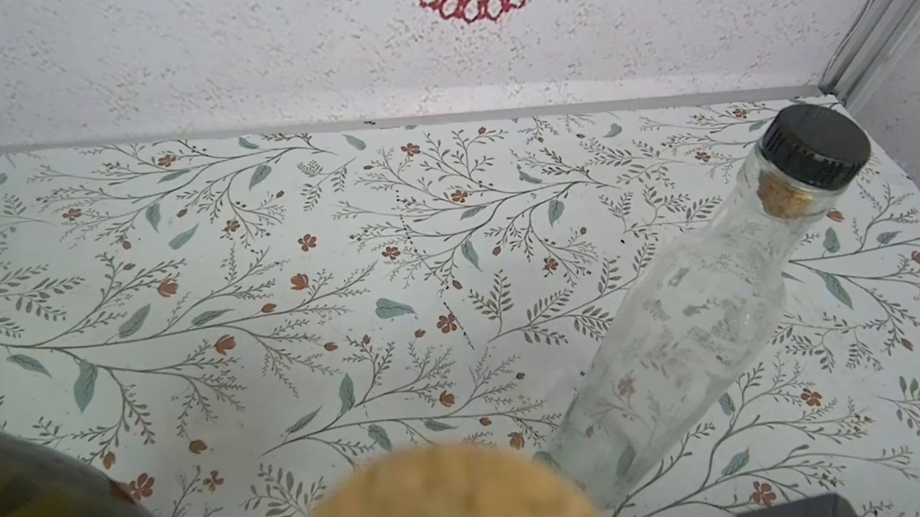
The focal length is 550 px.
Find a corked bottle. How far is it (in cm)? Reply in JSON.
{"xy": [697, 319], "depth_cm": 23.8}
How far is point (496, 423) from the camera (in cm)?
39.0
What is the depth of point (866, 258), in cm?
49.3
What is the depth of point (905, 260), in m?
0.49
